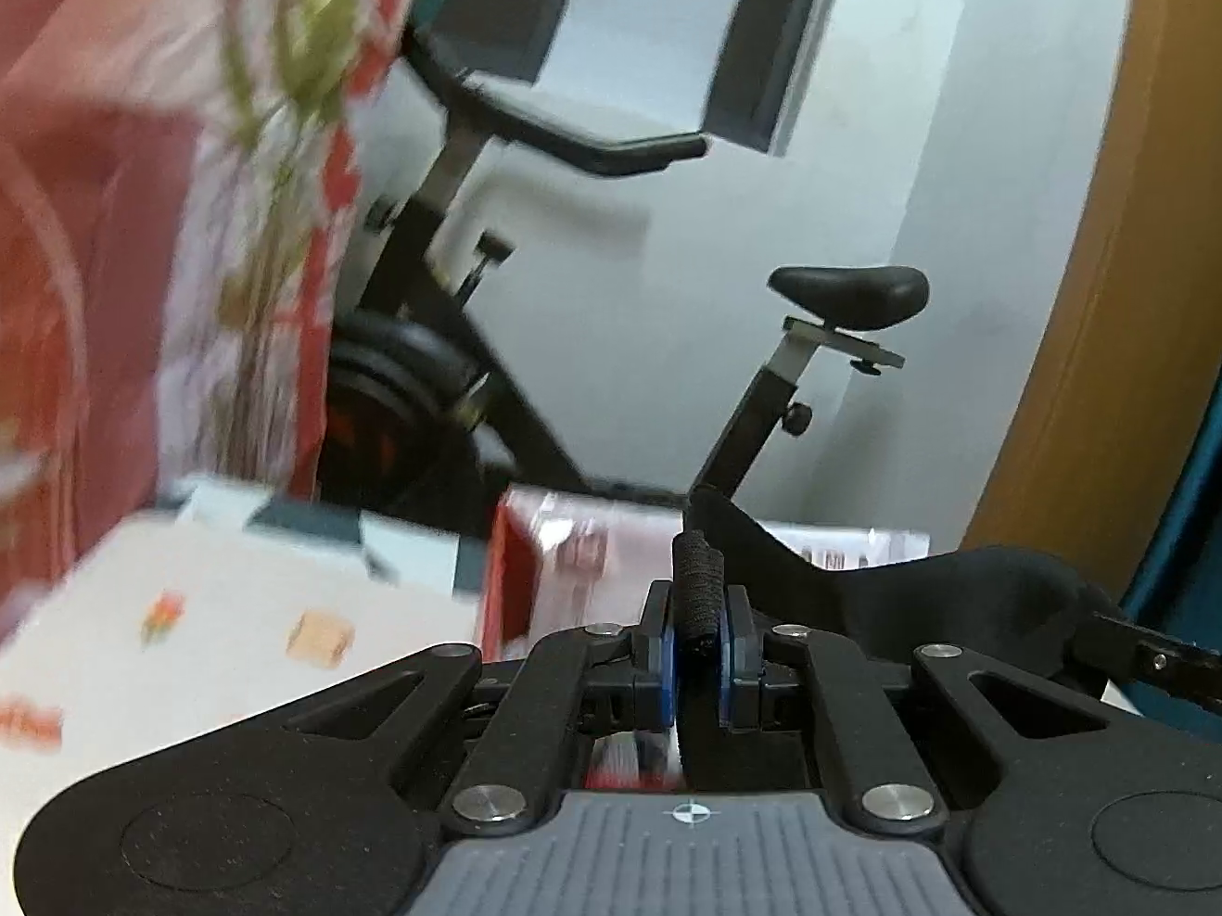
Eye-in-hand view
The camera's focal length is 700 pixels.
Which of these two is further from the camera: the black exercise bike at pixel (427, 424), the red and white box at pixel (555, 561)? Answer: the black exercise bike
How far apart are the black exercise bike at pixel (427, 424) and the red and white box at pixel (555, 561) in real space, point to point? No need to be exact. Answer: 64 cm
